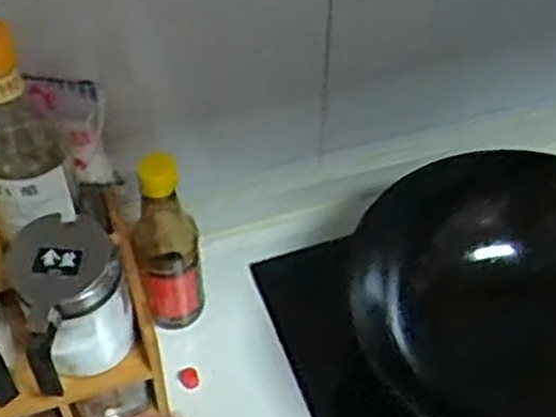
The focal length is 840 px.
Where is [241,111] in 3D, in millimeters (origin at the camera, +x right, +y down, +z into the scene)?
(-41, -107, 931)

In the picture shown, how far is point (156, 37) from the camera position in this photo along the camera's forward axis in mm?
942

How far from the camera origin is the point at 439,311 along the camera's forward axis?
724 millimetres

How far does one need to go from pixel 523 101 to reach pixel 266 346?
69.3 cm

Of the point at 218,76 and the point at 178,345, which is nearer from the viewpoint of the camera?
the point at 178,345

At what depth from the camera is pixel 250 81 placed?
35.67 inches

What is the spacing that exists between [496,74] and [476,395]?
2.263 feet

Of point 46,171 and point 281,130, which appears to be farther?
point 281,130

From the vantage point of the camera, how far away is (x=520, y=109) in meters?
1.27

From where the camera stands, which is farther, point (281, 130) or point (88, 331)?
point (281, 130)

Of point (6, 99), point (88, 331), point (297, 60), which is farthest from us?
point (297, 60)

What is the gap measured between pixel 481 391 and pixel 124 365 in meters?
0.29

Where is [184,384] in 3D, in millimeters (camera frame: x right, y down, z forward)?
(-81, 153, 733)

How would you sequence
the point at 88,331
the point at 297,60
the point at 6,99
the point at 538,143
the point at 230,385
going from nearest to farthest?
the point at 6,99 → the point at 88,331 → the point at 230,385 → the point at 297,60 → the point at 538,143

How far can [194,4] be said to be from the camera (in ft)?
2.96

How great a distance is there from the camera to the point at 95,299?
600mm

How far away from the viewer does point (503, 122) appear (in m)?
1.31

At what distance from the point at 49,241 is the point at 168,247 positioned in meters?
0.15

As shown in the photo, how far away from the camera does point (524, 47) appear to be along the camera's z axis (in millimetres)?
1179

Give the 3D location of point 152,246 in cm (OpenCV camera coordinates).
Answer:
(-10.8, 3.3, 72.6)

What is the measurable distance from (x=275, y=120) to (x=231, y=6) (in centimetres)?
12.7

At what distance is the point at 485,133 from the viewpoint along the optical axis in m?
1.35

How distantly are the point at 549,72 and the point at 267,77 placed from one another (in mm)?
494
